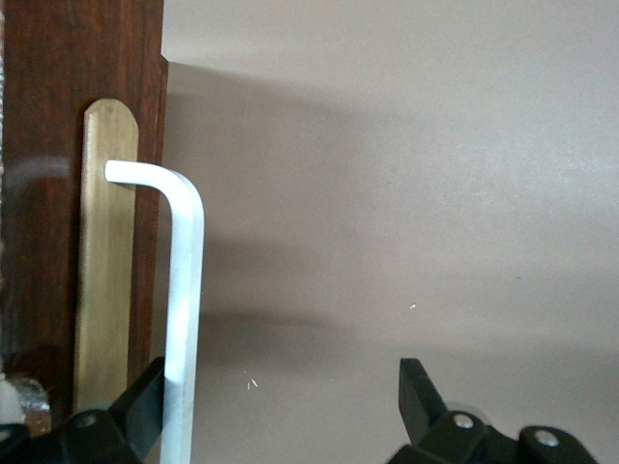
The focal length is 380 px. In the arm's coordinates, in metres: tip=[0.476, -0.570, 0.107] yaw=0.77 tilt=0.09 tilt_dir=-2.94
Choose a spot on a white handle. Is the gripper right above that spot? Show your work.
White handle: pixel (185, 290)
Going straight down, the gripper lands at: (310, 313)
Offset right in the image ~ -0.030 m
Offset up in the image ~ 0.046 m
Image right, in the arm's axes = (cos(yaw), sin(yaw)) = (cos(0.77), sin(0.77)) = (0.718, 0.696)
Image up, in the arm's axes = (-sin(yaw), cos(yaw)) = (-0.696, 0.718)
Move = offset right * image right + offset up * image up = -0.030 * (0.718, 0.696) + 0.046 * (-0.696, 0.718) = (-0.054, 0.012) m
New position = tip + move = (0.476, -0.570) + (-0.054, 0.012) = (0.422, -0.558) m
Length of the move = sqrt((-0.054)**2 + 0.012**2) = 0.055 m
Lined up (within 0.02 m)? 0.055 >= 0.02, so no
